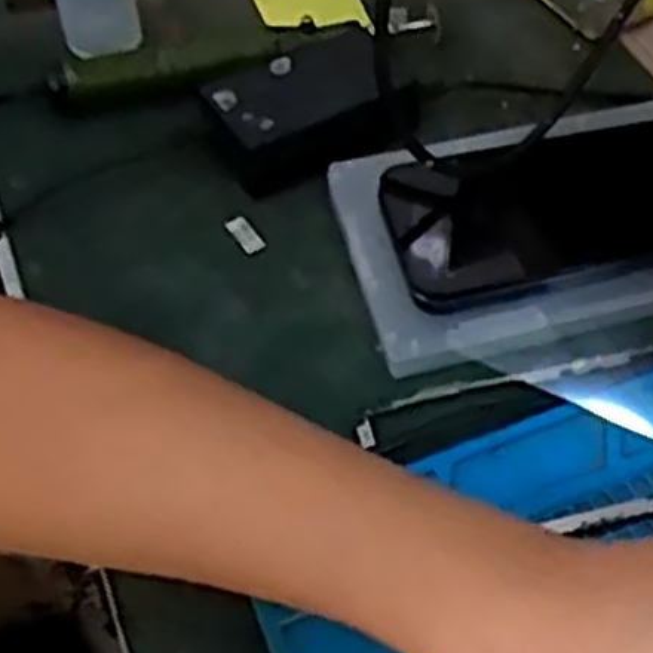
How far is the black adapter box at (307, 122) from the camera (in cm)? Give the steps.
Endpoints: (216, 145), (376, 80)
Actual size: about 7.6 cm
Apparent size = sqrt((376 - 216)^2 + (145 - 80)^2) = 173 px
Focal length: about 1090 px
Distance from the camera = focal length * actual size / apparent size = 1090 * 7.6 / 173 = 47.9 cm
